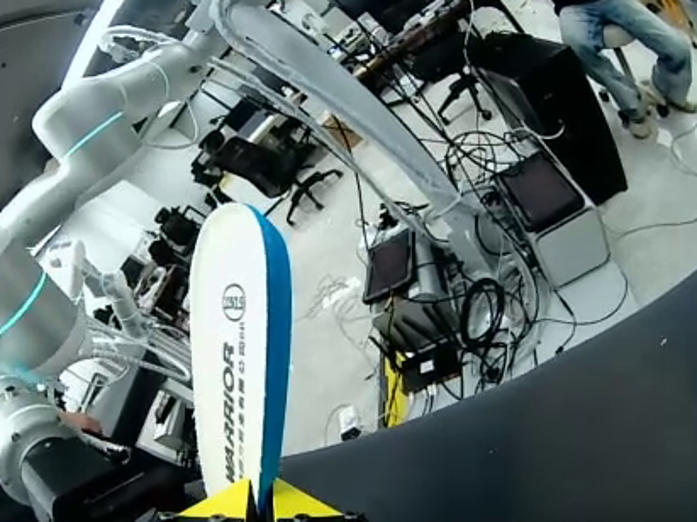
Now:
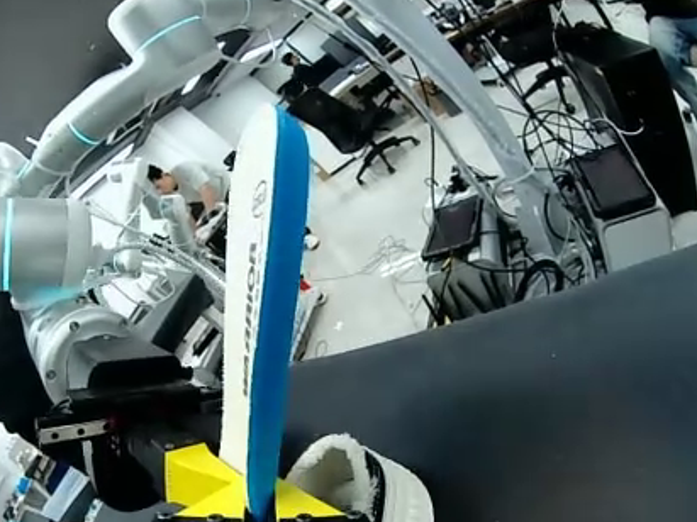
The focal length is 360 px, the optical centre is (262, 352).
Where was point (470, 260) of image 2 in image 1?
[411, 296]
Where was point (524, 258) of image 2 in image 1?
[463, 279]
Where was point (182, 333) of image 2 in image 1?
[145, 413]
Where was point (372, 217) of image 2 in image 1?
[307, 258]
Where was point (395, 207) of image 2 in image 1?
[329, 244]
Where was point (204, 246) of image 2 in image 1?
[149, 316]
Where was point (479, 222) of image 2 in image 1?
[414, 256]
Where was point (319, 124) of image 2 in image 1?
[245, 173]
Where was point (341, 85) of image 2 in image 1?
[260, 128]
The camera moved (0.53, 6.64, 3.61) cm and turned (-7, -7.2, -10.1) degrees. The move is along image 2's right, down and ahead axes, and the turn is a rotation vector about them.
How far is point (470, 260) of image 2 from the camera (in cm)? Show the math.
Match in image 1: (411, 296)
Lens distortion: too large to triangulate
Depth by eye ≈ 83.1 cm
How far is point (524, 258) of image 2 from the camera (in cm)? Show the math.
Match in image 1: (463, 279)
Lens distortion: too large to triangulate
Depth by eye ≈ 85.7 cm
